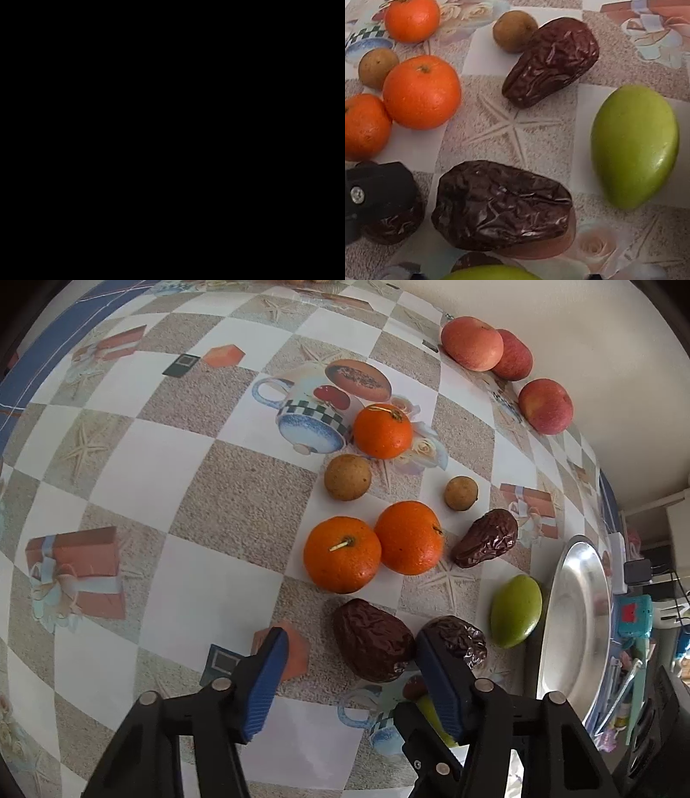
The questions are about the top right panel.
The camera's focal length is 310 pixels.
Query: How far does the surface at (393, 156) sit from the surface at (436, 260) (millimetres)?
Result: 60 millimetres.
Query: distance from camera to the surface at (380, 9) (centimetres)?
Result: 21.3 centimetres.
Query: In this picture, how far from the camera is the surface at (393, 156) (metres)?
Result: 0.151 metres.
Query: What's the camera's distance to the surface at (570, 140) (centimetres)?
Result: 14.7 centimetres.
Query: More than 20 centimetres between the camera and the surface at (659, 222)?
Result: No.
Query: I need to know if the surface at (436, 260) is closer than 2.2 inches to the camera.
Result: No.
